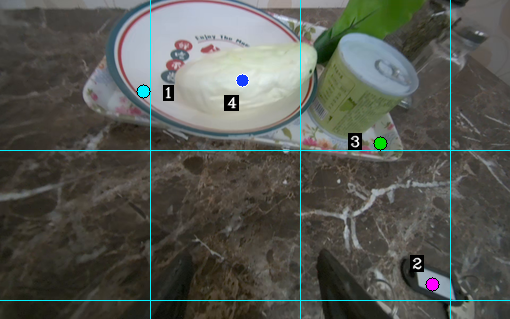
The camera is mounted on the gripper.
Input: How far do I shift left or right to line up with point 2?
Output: 14.3 cm right.
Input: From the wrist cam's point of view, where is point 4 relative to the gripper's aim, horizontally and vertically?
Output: 0.6 cm left and 7.7 cm up.
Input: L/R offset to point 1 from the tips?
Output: 8.7 cm left.
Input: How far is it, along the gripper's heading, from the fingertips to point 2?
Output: 2.1 cm.
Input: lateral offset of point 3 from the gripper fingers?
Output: 14.6 cm right.
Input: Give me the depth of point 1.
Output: 14.5 cm.
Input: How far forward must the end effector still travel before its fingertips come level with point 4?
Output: 8.7 cm.
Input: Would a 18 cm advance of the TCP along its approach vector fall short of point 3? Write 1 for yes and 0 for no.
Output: 0
